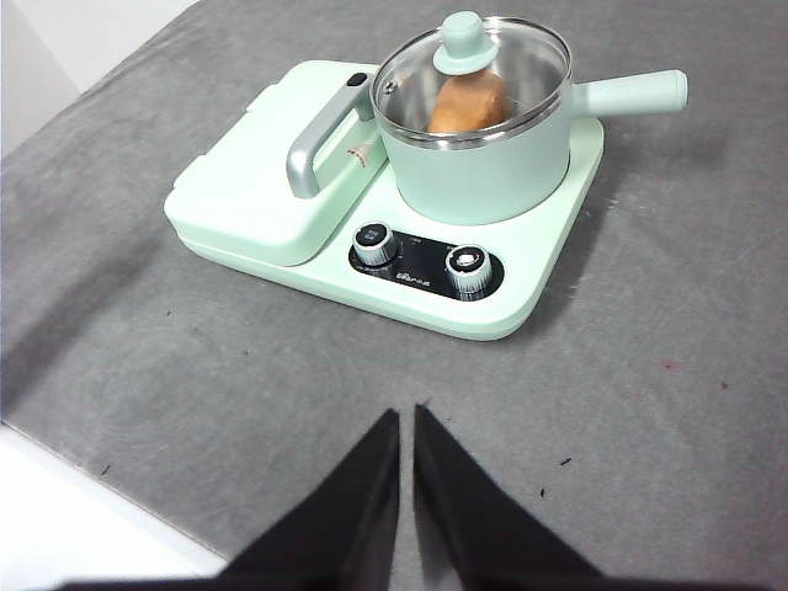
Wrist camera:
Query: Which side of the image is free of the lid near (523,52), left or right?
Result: left
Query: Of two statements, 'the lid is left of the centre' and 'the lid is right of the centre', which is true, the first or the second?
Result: the second
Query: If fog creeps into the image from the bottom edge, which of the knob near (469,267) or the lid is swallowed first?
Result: the knob
